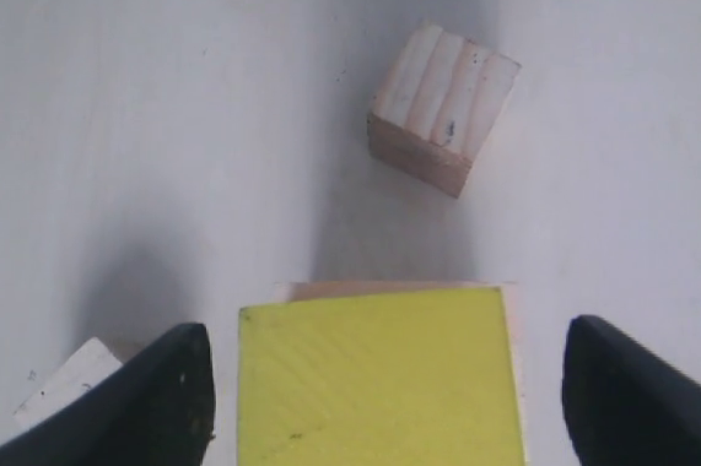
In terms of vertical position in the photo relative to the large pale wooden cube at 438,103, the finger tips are further down.
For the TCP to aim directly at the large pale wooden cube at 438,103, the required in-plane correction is 0.024 metres to the right and 0.021 metres up.
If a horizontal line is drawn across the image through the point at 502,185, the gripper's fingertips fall below it.
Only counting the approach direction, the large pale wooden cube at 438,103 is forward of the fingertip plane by 0.151 metres.
